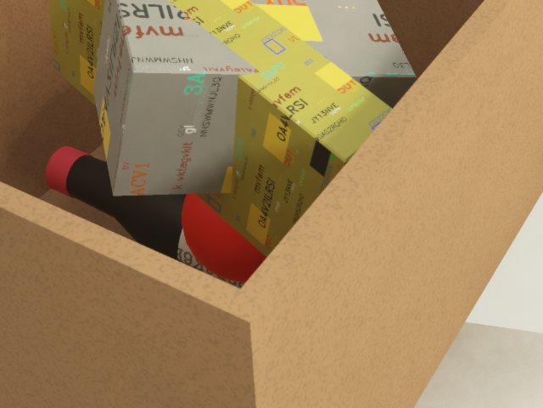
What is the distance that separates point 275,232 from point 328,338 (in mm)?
86

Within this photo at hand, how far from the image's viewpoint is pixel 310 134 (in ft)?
1.180

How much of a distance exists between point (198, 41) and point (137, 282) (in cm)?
12.6

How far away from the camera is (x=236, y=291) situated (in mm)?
280

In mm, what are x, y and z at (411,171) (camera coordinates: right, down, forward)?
(53, -12, 358)

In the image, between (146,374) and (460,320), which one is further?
(460,320)

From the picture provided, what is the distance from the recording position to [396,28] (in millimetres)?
673

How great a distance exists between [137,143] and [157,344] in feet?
0.349

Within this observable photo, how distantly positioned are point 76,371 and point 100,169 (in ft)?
0.819

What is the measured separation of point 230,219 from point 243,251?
0.028 m

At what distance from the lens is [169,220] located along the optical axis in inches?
21.48

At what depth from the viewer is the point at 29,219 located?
0.306 meters

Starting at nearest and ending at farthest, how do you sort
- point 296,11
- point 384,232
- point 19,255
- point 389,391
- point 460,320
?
point 19,255 < point 384,232 < point 296,11 < point 389,391 < point 460,320

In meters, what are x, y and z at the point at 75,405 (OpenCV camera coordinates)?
(-0.079, 0.081, 0.379)

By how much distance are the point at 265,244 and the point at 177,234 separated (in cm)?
12.7

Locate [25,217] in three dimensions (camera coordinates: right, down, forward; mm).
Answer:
(-80, 4, 307)

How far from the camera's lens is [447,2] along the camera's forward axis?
25.09 inches

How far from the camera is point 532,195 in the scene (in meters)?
0.602

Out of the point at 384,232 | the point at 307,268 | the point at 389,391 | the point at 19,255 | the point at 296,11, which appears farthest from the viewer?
the point at 389,391

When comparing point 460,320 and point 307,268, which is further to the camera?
point 460,320

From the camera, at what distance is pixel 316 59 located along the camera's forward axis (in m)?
0.384

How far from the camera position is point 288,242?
295 millimetres
